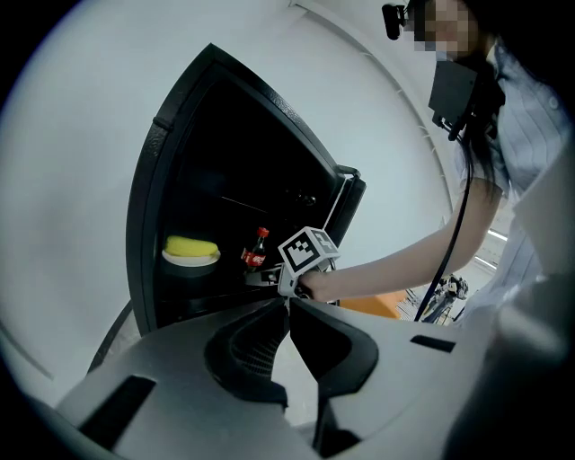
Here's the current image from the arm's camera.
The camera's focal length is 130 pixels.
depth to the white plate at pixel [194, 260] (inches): 12.8
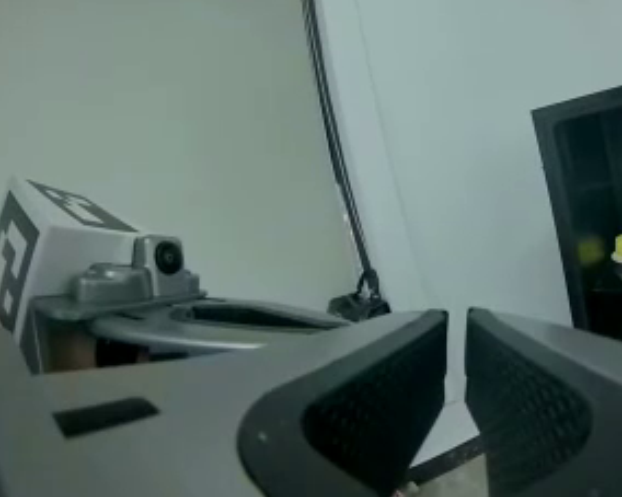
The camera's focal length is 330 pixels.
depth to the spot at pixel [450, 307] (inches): 37.0
